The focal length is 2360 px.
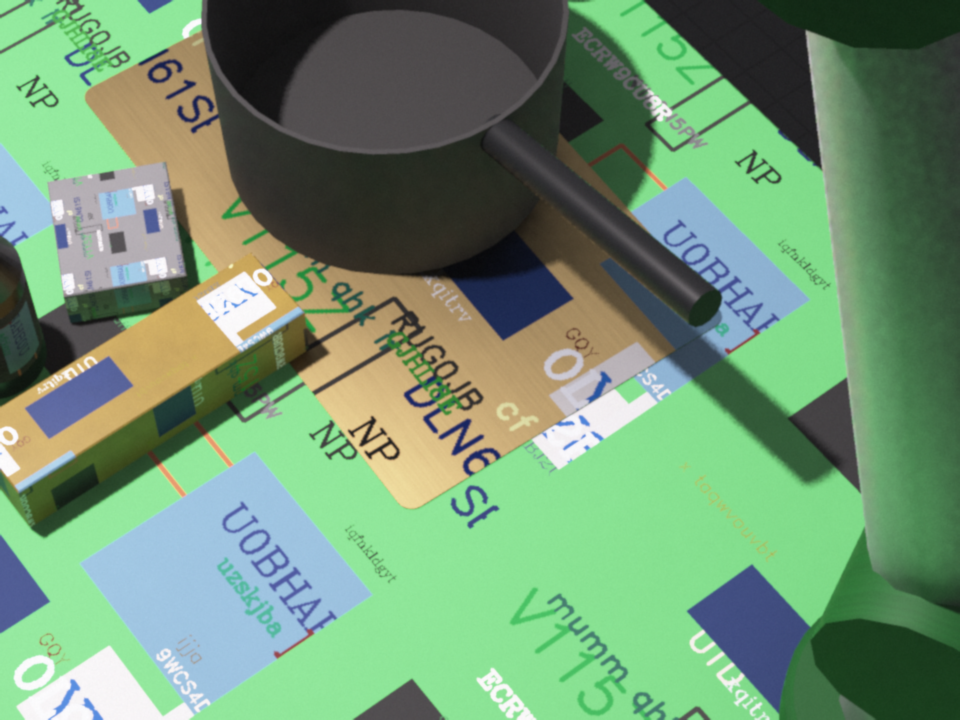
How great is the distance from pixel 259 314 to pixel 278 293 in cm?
1.7

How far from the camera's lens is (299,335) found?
1.28m

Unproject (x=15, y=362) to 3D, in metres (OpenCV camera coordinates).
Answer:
(-0.249, 0.001, 1.266)

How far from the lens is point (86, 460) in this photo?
1232 mm

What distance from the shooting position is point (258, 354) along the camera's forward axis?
1.27m

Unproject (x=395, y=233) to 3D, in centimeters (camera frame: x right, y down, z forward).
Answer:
(-4.6, -6.9, 129.5)

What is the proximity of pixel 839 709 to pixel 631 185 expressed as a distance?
0.35 metres

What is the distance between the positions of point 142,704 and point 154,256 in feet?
0.84

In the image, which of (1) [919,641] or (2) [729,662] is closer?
(1) [919,641]

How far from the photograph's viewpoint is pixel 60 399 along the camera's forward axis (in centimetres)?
124.1

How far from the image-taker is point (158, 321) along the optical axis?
126.7 centimetres

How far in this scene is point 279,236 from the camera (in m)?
1.34

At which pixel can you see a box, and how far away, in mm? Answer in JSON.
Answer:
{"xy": [117, 241], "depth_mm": 1309}

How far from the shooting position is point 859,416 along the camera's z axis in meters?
0.93

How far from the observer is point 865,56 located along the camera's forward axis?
74.8cm

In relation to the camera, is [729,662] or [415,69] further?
[415,69]

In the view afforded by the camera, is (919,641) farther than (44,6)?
No

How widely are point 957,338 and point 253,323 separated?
1.667 feet
